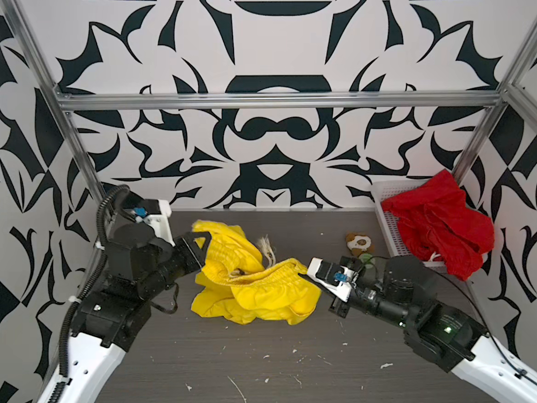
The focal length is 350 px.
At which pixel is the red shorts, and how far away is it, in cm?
(435, 218), 107.2 cm
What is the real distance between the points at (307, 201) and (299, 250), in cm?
22.3
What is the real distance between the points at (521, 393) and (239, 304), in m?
0.494
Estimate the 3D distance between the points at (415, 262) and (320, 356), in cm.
48.8
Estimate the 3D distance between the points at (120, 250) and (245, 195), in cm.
80.2
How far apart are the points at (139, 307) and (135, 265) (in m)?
0.060
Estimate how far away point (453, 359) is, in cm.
48.2
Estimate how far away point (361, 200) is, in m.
1.261
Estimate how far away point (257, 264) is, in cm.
75.5
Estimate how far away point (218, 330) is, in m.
0.955
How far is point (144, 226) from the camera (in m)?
0.518
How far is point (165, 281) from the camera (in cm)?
56.6
